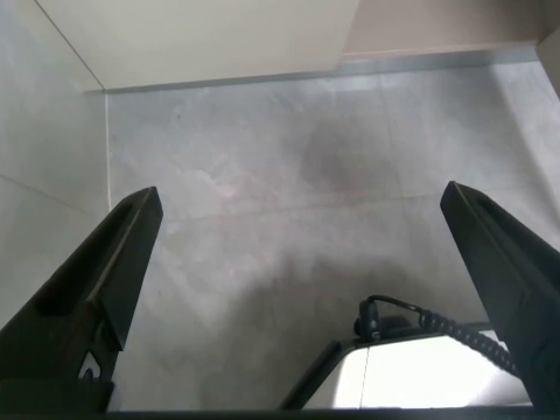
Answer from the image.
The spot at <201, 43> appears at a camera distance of 550 millimeters.
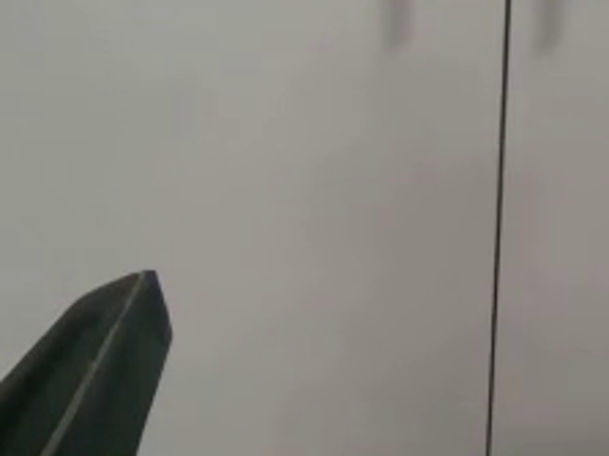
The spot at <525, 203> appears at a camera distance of 542 millimeters.
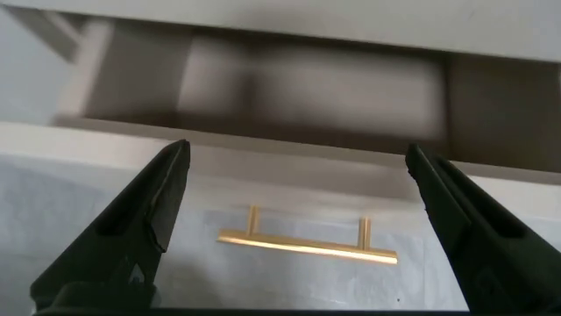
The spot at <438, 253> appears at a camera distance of 649 millimeters.
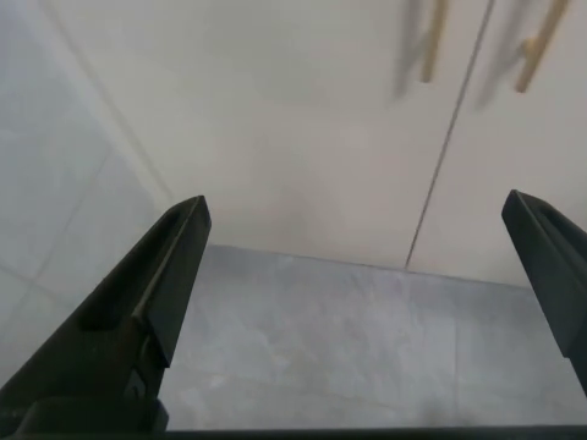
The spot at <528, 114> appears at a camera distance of 377 millimeters.
